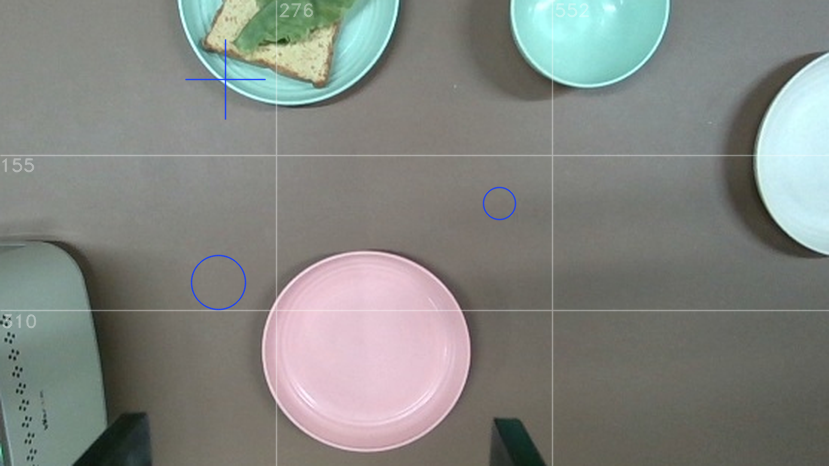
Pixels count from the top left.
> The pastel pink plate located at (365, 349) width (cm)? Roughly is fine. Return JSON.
{"estimate_cm": 20}
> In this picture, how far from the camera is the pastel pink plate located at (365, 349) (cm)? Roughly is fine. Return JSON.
{"estimate_cm": 57}
